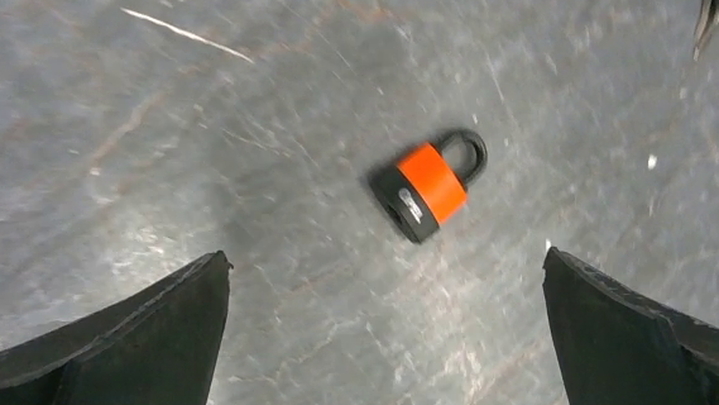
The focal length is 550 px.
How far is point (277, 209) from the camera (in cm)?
31.3
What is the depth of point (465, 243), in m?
0.345
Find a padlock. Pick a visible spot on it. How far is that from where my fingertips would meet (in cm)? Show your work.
Where the fingertips would meet: at (386, 261), depth ≈ 14.9 cm
Padlock: at (420, 191), depth ≈ 31.1 cm
Forward = object depth - fingertip depth = 31.1 - 14.9 = 16.2 cm
Right of the fingertips ≈ 1.7 cm
Down from the fingertips ≈ -1.9 cm
Straight-line distance = sqrt(forward^2 + right^2 + down^2) = sqrt(16.2^2 + 1.7^2 + (-1.9)^2) = 16.4 cm
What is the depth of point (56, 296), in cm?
28.5
